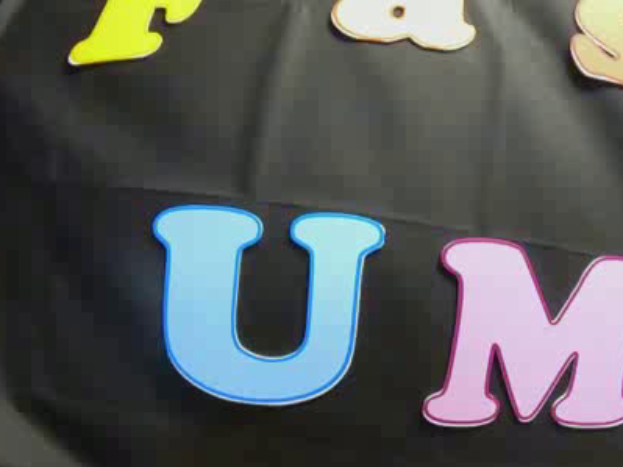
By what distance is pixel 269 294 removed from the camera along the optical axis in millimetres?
677

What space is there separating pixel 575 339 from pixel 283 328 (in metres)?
0.42

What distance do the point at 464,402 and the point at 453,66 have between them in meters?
0.57

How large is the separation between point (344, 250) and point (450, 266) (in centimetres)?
14.6

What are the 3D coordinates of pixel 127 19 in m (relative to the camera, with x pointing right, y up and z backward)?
(-0.327, 0.430, -0.761)

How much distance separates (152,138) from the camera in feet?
2.36

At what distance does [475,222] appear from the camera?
0.67 metres

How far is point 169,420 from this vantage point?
69.4cm

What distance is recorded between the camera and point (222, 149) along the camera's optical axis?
708 millimetres

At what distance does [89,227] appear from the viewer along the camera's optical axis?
2.327ft

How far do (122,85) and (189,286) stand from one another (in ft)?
1.26

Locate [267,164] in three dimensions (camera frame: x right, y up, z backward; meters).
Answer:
(-0.062, 0.110, -0.700)

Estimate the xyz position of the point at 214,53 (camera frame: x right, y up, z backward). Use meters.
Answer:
(-0.157, 0.320, -0.733)

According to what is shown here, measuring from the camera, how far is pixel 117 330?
0.69 m

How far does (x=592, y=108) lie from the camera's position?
2.237 feet

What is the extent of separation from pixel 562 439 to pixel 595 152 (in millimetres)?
516

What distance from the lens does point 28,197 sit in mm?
726

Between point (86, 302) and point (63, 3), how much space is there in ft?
2.12
